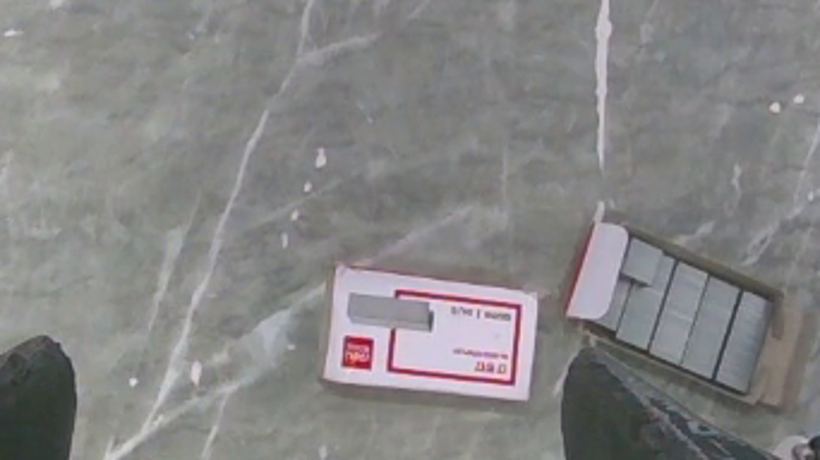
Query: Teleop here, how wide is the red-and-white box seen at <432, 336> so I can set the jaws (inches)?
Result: My estimate is 1.4 inches.
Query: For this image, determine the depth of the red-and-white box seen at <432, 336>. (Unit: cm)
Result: Looks like 33.7 centimetres.
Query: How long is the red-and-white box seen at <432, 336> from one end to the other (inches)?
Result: 2.7 inches end to end.
